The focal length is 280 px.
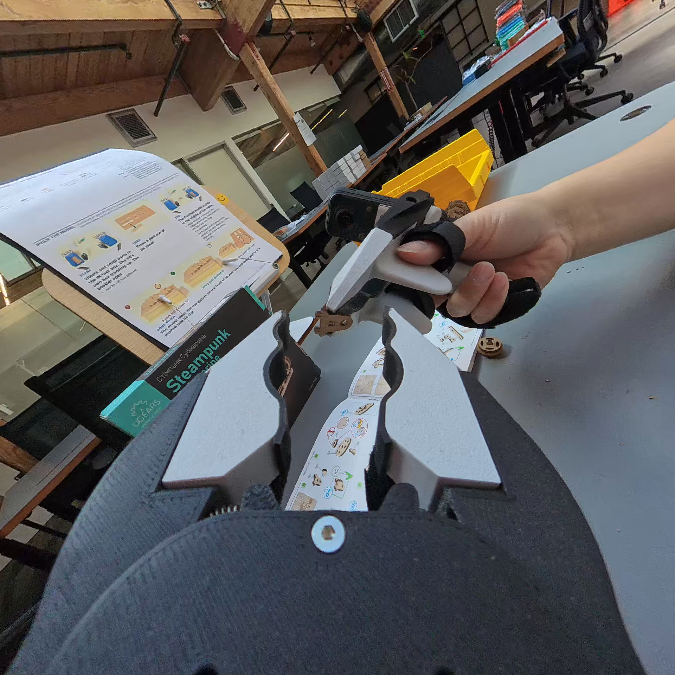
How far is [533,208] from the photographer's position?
0.198 metres

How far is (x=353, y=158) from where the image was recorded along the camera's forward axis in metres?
3.270

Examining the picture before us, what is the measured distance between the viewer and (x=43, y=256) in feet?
1.261

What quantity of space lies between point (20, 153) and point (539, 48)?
4706 mm

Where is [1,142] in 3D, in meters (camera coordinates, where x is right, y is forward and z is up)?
(-3.506, 2.959, 2.037)

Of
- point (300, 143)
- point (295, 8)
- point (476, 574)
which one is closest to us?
point (476, 574)

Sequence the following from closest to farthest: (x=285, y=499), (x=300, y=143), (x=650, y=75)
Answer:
(x=285, y=499), (x=650, y=75), (x=300, y=143)

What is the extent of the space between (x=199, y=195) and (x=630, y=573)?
2.237 feet

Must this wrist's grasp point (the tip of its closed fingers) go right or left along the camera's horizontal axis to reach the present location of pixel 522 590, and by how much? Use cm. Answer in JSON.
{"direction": "right", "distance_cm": 2.9}

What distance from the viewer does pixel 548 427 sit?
0.197 metres

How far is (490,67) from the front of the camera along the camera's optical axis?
95.11 inches

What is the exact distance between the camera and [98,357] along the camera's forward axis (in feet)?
3.449

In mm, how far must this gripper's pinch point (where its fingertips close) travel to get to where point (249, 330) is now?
219

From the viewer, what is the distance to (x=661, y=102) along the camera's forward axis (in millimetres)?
439

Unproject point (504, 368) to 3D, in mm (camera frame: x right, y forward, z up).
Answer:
(148, 251, -28)

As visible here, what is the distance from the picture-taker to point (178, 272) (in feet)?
1.527

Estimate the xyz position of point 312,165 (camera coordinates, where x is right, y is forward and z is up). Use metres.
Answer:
(-0.416, 4.626, 2.806)

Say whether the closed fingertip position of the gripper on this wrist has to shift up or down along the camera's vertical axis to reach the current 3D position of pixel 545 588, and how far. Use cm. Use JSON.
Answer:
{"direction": "down", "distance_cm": 5.6}

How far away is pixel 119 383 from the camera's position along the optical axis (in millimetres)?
1088

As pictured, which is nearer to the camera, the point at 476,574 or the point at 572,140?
the point at 476,574

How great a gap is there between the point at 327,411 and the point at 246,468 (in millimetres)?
295

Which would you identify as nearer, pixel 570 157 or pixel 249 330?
pixel 249 330

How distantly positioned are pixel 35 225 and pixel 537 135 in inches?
156.02

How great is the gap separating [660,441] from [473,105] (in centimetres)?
179.2

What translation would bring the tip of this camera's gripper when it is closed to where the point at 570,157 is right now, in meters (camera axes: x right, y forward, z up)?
(0.394, 0.327, 0.291)
